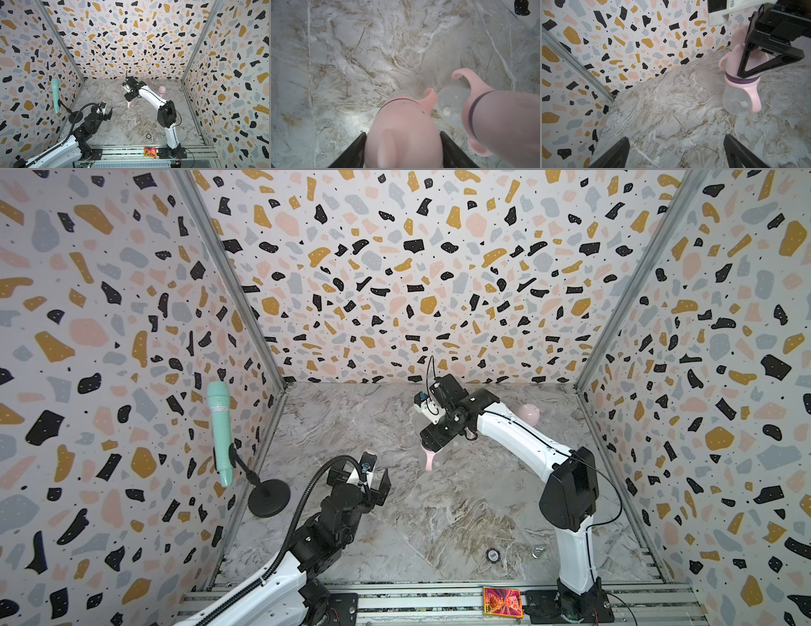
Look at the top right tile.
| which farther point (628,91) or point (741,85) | point (628,91) |
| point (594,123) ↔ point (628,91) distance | 21.7 cm |
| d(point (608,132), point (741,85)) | 51.0 cm |
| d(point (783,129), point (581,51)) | 80.0 cm |
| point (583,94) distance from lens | 47.0 cm |
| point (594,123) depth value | 47.1 cm |
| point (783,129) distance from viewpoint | 23.2 cm |
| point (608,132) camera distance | 40.2 cm |
